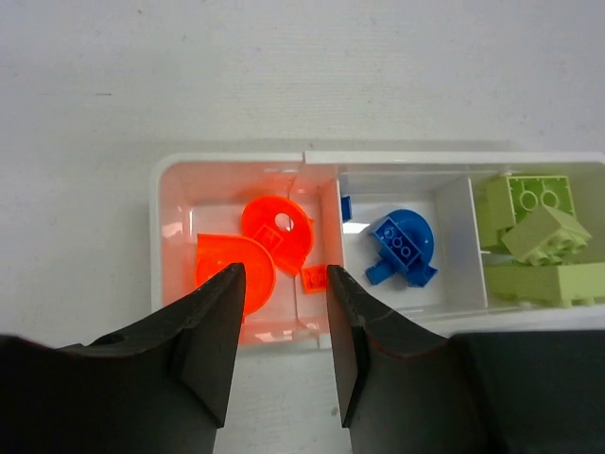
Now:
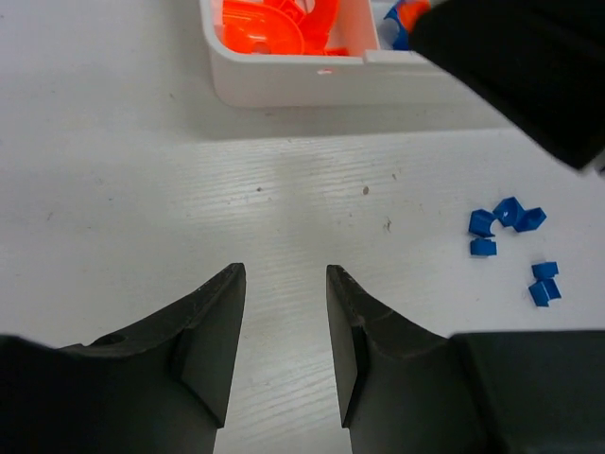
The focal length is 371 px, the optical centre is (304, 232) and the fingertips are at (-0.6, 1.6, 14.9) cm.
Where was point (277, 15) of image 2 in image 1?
[250, 244]
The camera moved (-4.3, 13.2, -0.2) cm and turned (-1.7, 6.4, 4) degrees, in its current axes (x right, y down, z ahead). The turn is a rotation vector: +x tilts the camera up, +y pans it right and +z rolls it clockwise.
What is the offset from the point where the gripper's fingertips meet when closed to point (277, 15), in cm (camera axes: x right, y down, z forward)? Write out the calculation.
Same point in image 1: (250, 244)
Lens distortion: small
Without the rotation = (250, 244) rotated by (1.7, -6.4, -4) degrees = (207, 238)
Shift in y = 238 − 15 = 223 px
Pixels from centre = 238 − 232 = 6 px
Depth = (focal length × move down − pixels from centre × move ahead) / shift = (371 × 13.2 − 6 × (-0.2)) / 223 = (4897.2 − (-1.2)) / 223 = 4898.4 / 223 = 22.0 cm
Right of the camera = (x − centre x) × depth / focal length = (277 − 304) × 22.0 / 371 = -1.6 cm
Down from the camera = (y − centre y) × depth / focal length = (15 − 232) × 22.0 / 371 = -12.9 cm
From the fingertips = (right, down, depth) − fingertips = (-1.6, -12.9, 22.0) − (-0.6, 1.6, 14.9) = (-1.0, -14.5, 7.1) cm
Would closing now pinch that exact spot? no
